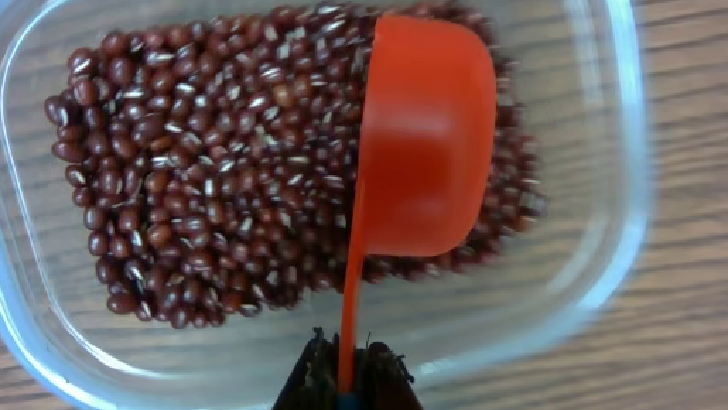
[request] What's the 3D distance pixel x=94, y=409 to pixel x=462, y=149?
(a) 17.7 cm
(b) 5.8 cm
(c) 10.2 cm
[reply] a
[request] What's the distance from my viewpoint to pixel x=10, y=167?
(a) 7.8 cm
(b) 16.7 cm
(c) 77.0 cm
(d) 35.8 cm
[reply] b
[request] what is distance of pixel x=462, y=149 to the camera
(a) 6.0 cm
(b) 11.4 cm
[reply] b
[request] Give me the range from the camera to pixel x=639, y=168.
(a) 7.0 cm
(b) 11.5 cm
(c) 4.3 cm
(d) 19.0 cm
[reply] d
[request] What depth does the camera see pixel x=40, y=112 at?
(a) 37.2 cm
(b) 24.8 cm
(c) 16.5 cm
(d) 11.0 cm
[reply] c
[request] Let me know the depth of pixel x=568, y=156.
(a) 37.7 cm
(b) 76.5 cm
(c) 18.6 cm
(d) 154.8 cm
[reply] c
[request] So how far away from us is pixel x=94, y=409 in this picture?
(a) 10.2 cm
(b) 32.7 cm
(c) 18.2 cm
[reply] c
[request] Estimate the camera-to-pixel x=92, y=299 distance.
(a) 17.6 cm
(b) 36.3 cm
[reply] a
